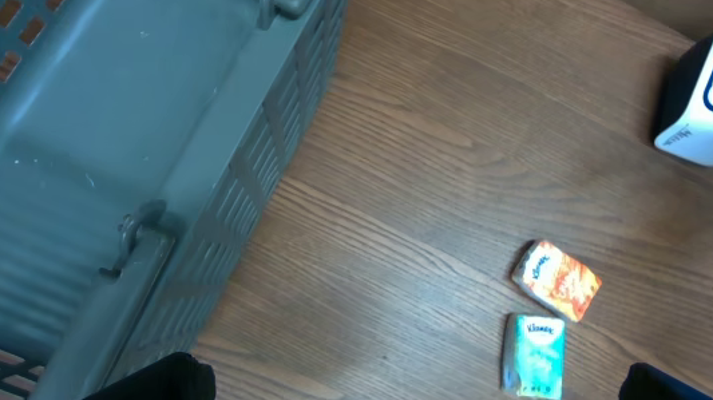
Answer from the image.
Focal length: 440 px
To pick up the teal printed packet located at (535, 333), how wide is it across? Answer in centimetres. 6
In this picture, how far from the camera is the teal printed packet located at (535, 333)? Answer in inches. 16
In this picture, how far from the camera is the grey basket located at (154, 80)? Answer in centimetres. 39
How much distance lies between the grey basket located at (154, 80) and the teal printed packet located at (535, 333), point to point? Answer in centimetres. 42
